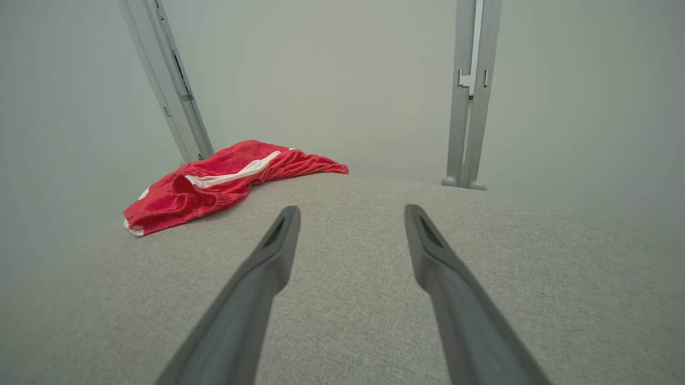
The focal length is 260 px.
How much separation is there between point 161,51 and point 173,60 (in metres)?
0.045

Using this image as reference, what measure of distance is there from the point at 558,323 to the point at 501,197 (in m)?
0.210

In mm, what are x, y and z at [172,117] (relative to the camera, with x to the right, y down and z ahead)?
(-665, -289, 1014)

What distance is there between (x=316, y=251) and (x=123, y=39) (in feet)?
3.459

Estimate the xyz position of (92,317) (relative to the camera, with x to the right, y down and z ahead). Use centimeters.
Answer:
(-26.7, 13.5, 26.8)

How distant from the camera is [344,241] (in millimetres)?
307

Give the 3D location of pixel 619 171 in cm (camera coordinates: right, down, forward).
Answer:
(56.9, -4.1, 51.7)

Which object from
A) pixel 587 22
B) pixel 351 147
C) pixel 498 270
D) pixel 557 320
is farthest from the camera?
pixel 351 147

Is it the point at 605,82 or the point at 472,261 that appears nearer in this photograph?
the point at 472,261

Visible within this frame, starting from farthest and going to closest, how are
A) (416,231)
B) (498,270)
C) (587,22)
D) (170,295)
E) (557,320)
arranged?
(587,22) > (170,295) > (498,270) > (557,320) > (416,231)

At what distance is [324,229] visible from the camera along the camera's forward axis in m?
0.335

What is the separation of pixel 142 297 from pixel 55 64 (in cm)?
88.5

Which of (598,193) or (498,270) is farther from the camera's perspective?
(598,193)

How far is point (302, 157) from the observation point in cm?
54.2

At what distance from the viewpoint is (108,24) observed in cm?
79.7

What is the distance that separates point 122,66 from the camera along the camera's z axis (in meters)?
0.854

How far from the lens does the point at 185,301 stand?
0.266 meters

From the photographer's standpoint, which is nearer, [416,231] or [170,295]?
[416,231]

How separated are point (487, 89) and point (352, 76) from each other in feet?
1.092

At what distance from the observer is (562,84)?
19.77 inches

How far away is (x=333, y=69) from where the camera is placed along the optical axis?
0.728 m

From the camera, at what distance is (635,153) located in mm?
491

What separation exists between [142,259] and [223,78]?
2.591ft
